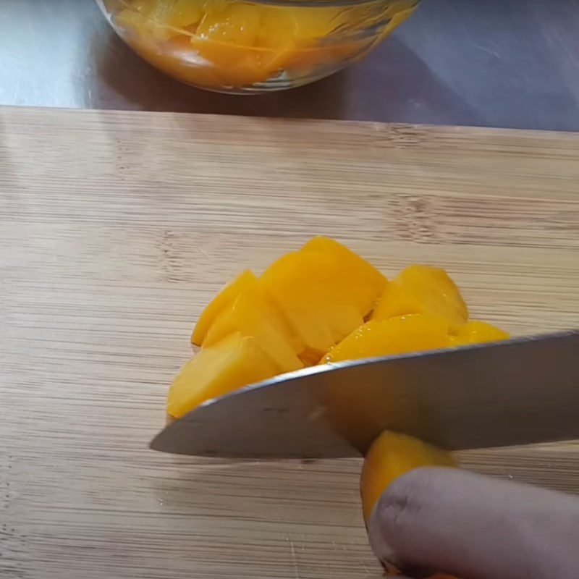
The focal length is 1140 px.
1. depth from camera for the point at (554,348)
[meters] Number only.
0.332
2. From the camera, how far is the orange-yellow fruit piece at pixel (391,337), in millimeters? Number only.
353
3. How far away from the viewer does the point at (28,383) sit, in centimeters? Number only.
36.6
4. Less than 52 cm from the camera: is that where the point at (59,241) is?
Yes
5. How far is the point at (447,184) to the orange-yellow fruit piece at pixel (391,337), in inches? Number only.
3.9
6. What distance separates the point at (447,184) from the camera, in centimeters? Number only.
43.0
